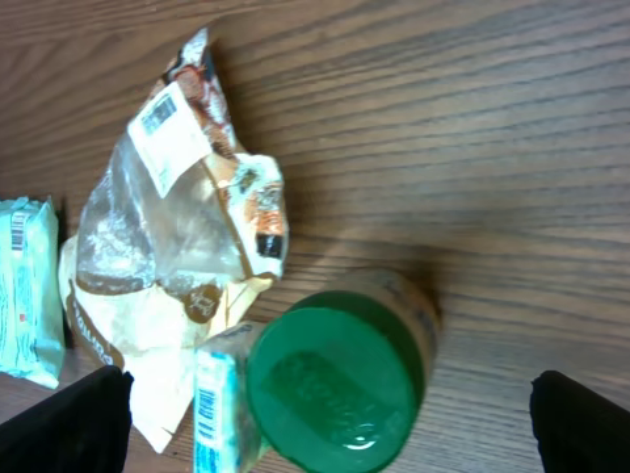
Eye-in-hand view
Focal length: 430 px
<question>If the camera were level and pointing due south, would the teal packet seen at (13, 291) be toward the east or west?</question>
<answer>east</answer>
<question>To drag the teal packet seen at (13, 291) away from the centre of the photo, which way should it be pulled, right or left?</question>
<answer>left</answer>
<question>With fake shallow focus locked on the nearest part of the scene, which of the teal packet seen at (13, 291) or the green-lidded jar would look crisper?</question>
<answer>the green-lidded jar</answer>
